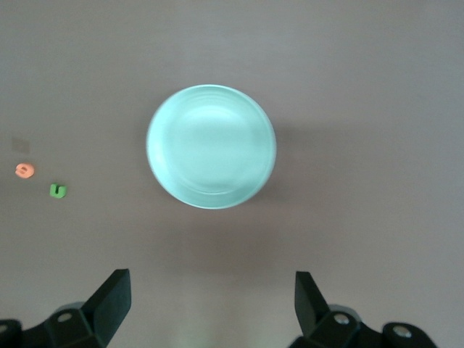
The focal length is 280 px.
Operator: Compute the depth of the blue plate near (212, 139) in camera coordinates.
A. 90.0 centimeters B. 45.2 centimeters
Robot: B. 45.2 centimeters
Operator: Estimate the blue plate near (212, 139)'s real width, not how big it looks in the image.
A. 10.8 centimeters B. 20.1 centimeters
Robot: B. 20.1 centimeters
